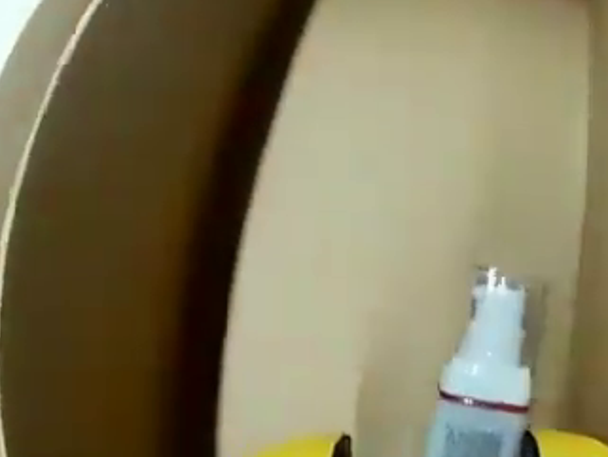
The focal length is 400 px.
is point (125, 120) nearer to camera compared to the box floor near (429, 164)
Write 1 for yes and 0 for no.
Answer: 1
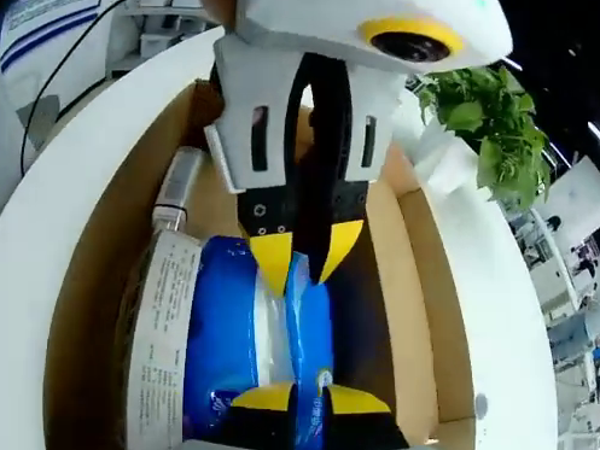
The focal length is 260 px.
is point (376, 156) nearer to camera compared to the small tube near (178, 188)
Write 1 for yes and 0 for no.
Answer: 1
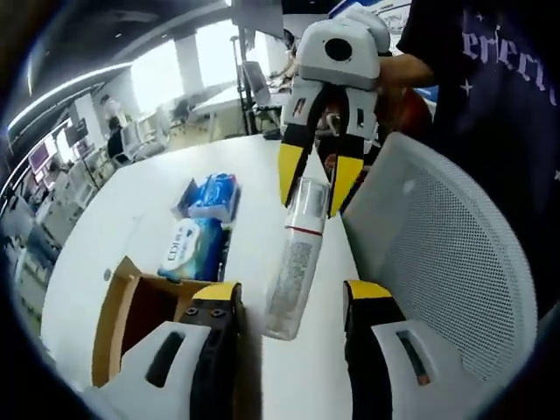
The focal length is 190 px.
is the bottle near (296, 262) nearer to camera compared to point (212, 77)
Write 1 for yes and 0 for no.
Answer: 1
